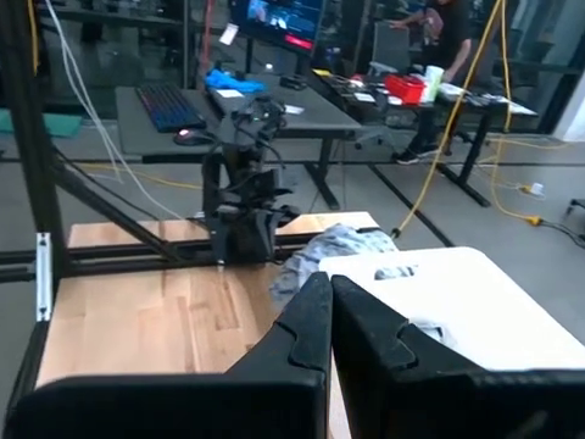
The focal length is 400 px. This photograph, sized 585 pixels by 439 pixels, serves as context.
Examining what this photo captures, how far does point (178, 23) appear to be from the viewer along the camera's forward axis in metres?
3.415

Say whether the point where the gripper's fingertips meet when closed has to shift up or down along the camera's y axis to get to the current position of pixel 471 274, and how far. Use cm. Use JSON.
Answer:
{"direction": "down", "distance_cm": 7.4}

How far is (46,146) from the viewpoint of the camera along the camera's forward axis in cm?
64.4

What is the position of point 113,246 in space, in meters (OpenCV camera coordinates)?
(-0.386, 0.059, 0.858)

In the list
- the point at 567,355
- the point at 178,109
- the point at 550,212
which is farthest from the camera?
the point at 550,212

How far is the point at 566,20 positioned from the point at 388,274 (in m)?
5.109

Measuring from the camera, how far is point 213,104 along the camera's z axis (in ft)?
5.110

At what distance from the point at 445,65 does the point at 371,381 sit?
334.3 centimetres

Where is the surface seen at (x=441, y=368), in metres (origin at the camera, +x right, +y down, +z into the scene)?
(0.022, 0.022, 0.058)

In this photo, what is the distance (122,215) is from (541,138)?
573.6 cm

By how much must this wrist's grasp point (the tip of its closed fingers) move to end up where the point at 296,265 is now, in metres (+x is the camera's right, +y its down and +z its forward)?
(-0.003, 0.073, 0.685)

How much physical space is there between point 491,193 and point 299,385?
3.910m

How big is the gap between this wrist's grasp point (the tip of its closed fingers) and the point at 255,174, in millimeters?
541

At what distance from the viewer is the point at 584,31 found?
14.246 ft

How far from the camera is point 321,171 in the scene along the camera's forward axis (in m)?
3.188

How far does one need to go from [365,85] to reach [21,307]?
92.93 inches

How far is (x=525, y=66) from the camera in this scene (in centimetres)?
435.5

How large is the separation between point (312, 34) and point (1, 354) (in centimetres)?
167.0

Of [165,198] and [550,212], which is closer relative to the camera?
[165,198]

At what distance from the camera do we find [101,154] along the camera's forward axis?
3163mm

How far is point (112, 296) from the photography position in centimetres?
75.5

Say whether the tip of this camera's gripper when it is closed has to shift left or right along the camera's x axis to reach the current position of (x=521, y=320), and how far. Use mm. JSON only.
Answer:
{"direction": "right", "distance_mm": 325}

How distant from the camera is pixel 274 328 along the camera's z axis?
73 millimetres

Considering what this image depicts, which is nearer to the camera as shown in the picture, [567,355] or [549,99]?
[567,355]

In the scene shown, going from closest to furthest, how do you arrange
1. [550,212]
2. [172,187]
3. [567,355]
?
[567,355] < [172,187] < [550,212]

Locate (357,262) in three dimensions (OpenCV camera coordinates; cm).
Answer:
(9.8, 6.5, 59.2)

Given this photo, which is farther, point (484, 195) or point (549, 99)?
point (549, 99)
